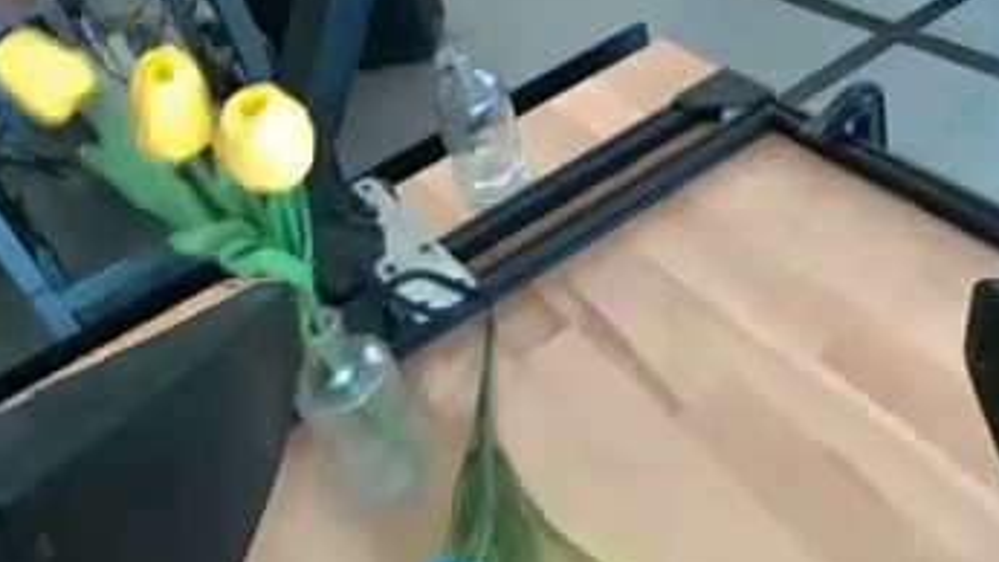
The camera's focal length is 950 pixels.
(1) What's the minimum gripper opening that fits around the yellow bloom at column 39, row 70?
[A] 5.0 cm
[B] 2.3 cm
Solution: [A]
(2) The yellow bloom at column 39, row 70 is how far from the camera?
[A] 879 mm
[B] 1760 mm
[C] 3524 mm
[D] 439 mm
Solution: [D]
